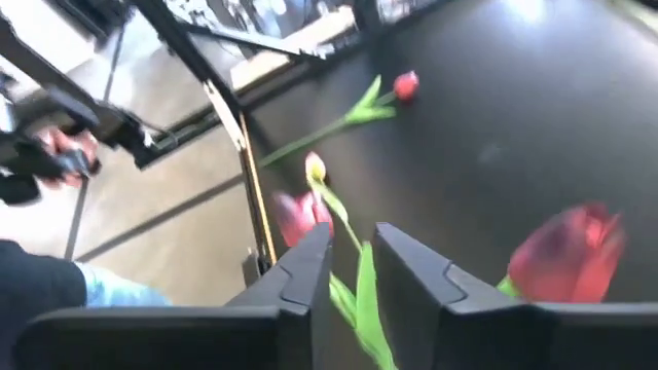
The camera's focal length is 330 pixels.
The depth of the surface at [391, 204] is 51 cm.
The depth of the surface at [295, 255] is 8 cm.
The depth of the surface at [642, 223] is 38 cm.
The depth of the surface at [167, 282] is 164 cm.
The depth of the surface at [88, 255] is 198 cm.
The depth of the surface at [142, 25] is 365 cm.
